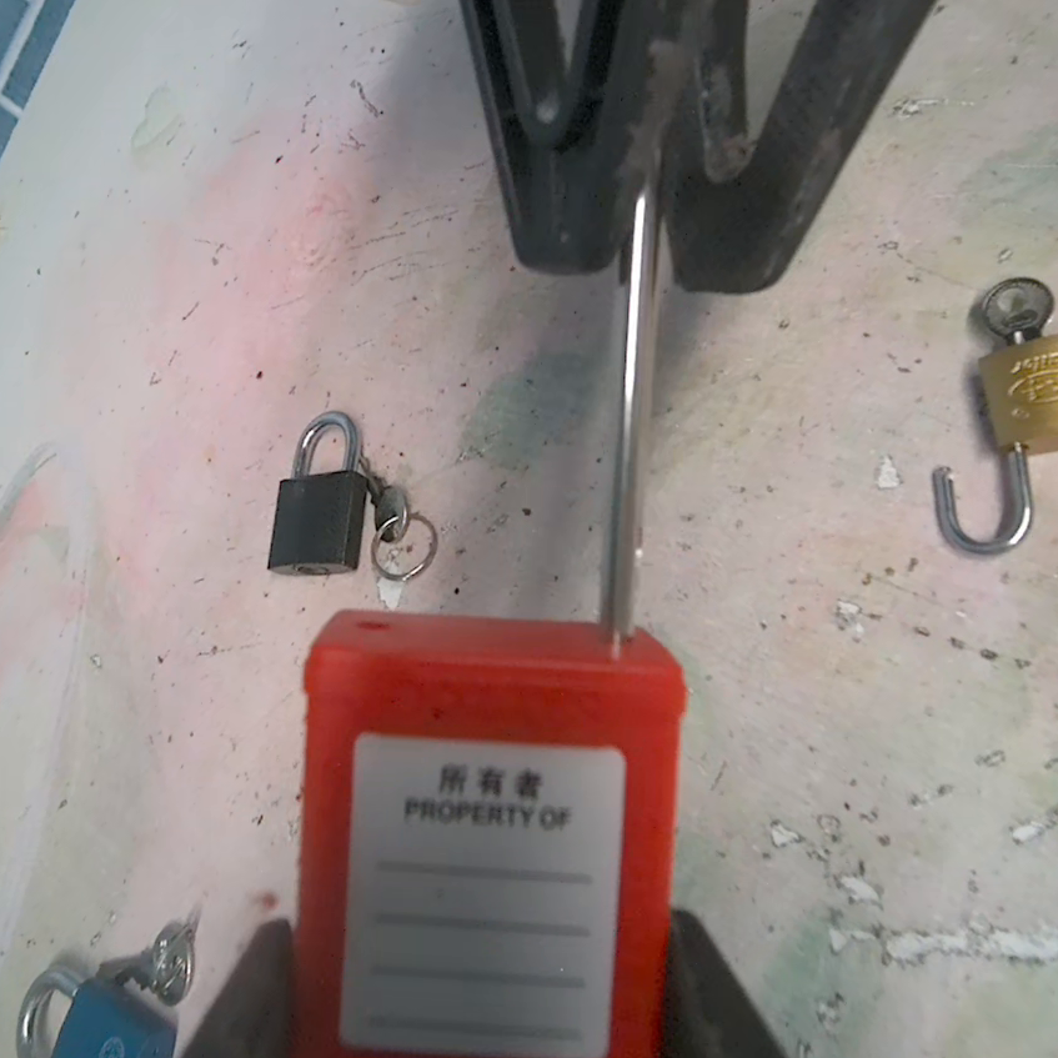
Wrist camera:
Prompt: If a strip of tape covers one side edge of the picture far enough to hide the brass padlock at (1048, 400) but not the black padlock at (316, 530), which edge is it on: right or left? Answer in JSON.
Response: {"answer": "right"}

Prompt: Which way, right or left in the image, would the black padlock at (316, 530) be shoved if the brass padlock at (1048, 400) were pushed straight into it? Answer in JSON.
Response: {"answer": "left"}

